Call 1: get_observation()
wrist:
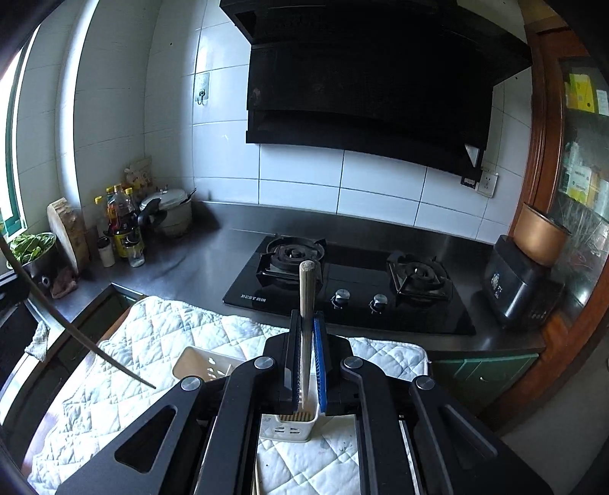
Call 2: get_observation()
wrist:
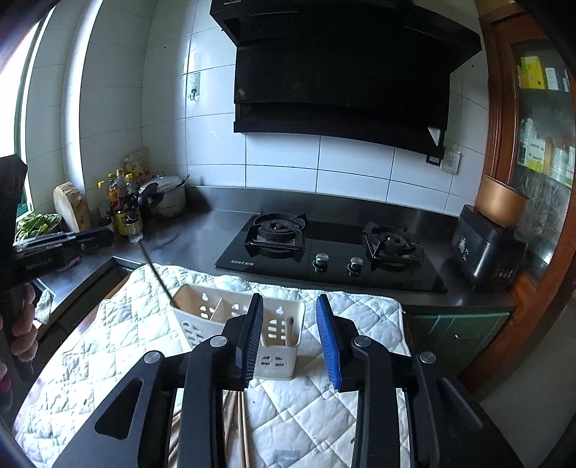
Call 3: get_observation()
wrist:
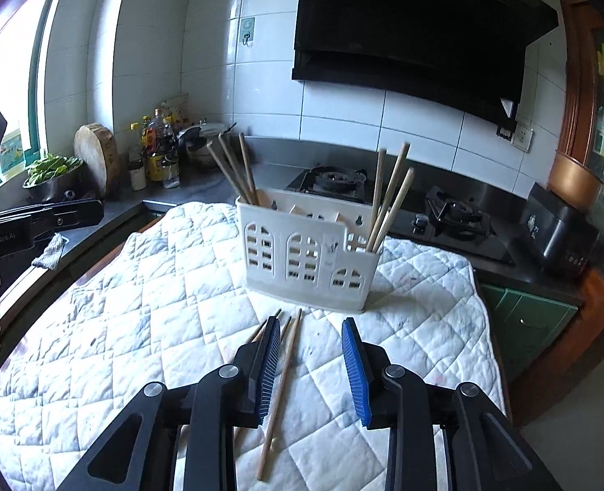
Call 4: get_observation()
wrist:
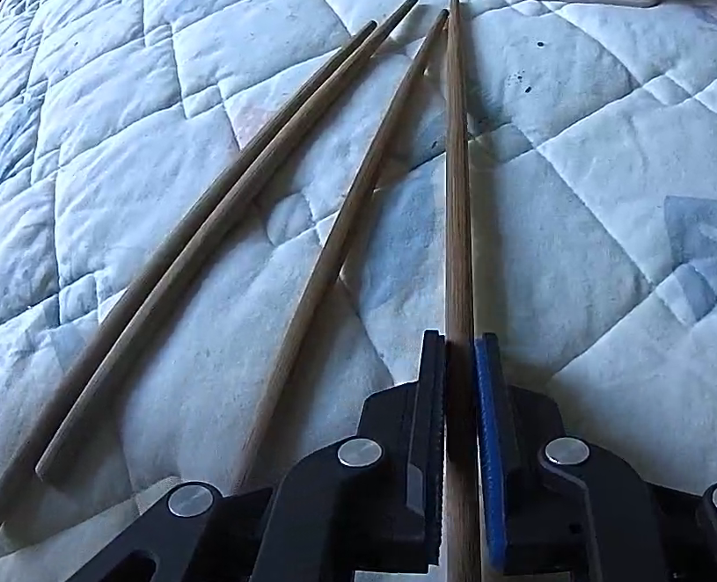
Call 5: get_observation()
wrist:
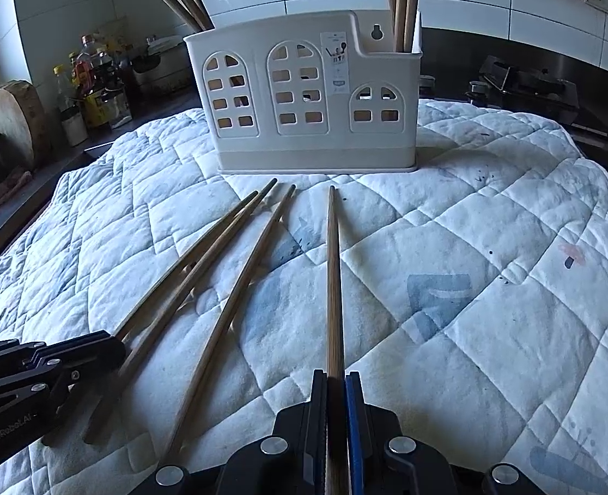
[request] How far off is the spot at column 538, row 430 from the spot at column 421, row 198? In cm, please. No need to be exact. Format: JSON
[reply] {"estimate_cm": 18}
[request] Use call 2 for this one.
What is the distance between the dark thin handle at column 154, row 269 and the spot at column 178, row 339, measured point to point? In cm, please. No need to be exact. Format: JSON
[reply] {"estimate_cm": 27}
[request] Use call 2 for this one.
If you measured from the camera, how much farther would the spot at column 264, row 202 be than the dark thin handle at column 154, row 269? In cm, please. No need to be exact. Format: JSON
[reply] {"estimate_cm": 45}
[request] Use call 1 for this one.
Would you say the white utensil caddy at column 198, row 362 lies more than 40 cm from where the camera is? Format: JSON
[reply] {"estimate": false}
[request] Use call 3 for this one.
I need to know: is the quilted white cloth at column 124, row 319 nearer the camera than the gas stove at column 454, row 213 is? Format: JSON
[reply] {"estimate": true}
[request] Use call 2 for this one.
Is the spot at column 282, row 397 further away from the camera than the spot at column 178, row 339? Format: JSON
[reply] {"estimate": false}
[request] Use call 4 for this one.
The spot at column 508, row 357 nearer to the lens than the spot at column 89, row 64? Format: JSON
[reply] {"estimate": true}
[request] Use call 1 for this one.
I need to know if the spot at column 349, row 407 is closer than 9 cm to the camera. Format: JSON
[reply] {"estimate": true}
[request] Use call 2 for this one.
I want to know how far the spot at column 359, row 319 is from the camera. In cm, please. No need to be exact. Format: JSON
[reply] {"estimate_cm": 45}
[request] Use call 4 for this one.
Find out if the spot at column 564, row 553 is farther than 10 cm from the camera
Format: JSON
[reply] {"estimate": false}
